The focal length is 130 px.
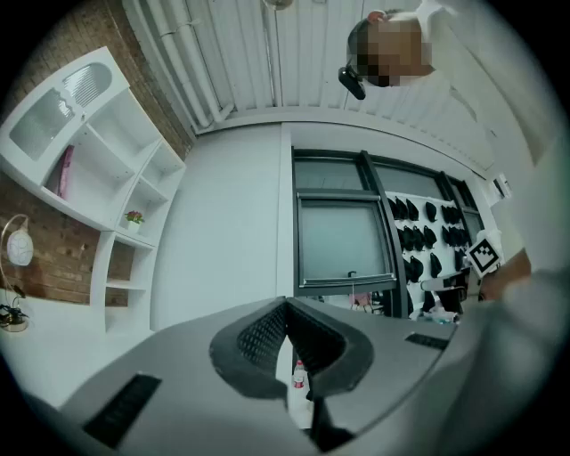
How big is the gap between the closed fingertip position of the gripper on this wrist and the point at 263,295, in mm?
669

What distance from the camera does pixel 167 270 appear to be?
30.20 inches

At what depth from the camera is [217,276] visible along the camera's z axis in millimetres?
744

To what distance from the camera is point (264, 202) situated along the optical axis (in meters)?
0.912

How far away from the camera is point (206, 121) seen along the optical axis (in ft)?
3.382

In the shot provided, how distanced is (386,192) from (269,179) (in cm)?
133.4

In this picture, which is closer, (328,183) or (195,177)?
(195,177)

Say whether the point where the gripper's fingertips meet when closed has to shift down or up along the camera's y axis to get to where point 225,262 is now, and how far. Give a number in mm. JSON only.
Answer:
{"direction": "down", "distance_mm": 147}

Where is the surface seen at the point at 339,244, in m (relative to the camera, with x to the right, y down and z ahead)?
(0.496, 0.129, 1.117)

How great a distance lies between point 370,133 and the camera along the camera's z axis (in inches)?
47.42

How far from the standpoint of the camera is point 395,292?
0.894 m

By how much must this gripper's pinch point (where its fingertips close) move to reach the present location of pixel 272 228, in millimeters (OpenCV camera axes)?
(-78, -62, 727)

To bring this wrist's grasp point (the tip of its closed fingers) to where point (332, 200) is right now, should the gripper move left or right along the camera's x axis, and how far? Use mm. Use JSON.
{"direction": "right", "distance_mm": 476}

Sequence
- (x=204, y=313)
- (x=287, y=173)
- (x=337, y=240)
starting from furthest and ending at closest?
1. (x=337, y=240)
2. (x=287, y=173)
3. (x=204, y=313)

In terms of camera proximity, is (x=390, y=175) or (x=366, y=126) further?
(x=390, y=175)

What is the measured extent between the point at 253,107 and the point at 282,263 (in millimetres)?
1760

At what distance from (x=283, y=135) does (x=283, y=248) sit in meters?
1.139

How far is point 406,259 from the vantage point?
1.001 meters

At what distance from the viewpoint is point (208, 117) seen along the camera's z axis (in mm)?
1024

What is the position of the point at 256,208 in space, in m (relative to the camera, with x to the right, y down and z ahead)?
(-0.185, -0.143, 0.897)

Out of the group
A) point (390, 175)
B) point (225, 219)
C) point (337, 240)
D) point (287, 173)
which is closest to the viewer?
point (225, 219)

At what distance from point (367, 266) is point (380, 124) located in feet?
5.561

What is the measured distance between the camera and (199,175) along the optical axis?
1.075m

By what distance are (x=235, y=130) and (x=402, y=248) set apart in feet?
7.258

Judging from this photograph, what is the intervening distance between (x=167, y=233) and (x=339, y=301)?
1.508 m

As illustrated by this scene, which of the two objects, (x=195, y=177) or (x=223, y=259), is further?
(x=195, y=177)

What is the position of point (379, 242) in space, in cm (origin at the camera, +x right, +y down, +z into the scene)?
(90.9, 12.2, 109.6)
